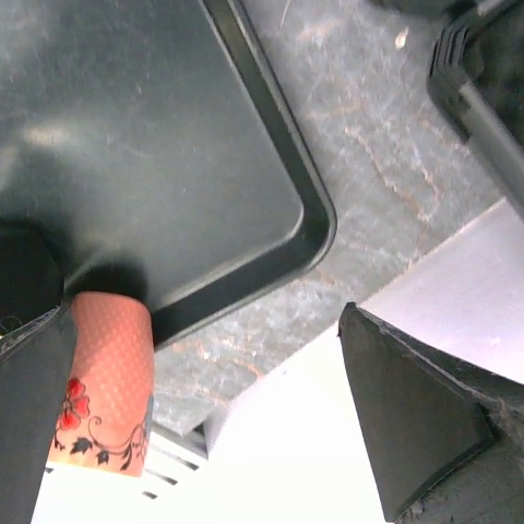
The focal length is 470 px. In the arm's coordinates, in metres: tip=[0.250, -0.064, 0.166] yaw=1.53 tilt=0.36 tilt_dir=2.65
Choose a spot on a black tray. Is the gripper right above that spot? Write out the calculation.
Black tray: pixel (78, 131)
Where the gripper would land: (166, 151)
Gap right in the picture ≈ -0.050 m
Gap up in the picture ≈ 0.014 m
Picture right, in the arm's axes = (cos(yaw), sin(yaw)) = (cos(1.53), sin(1.53)) = (0.041, 0.999)
Picture up, in the arm's axes = (-sin(yaw), cos(yaw)) = (-0.999, 0.041)
Move = gap right × picture right + gap up × picture up = -0.050 × (0.041, 0.999) + 0.014 × (-0.999, 0.041) = (-0.016, -0.049) m
Target = tip + move = (0.250, -0.064) + (-0.016, -0.049) = (0.234, -0.113) m
Distance to move = √((-0.016)² + (-0.049)²) = 0.052 m
Lined up (within 0.02 m)? 0.052 ≥ 0.02, so no
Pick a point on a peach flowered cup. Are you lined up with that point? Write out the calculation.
Peach flowered cup: pixel (106, 381)
Where the gripper would land: (166, 151)
Gap right in the picture ≈ -0.046 m
Gap up in the picture ≈ -0.104 m
Picture right, in the arm's axes = (cos(yaw), sin(yaw)) = (cos(1.53), sin(1.53)) = (0.041, 0.999)
Picture up, in the arm's axes = (-sin(yaw), cos(yaw)) = (-0.999, 0.041)
Move = gap right × picture right + gap up × picture up = -0.046 × (0.041, 0.999) + (-0.104) × (-0.999, 0.041) = (0.102, -0.050) m
Target = tip + move = (0.250, -0.064) + (0.102, -0.050) = (0.352, -0.114) m
Distance to move = √(0.102² + (-0.050)²) = 0.114 m
Lined up (within 0.02 m)? 0.114 ≥ 0.02, so no
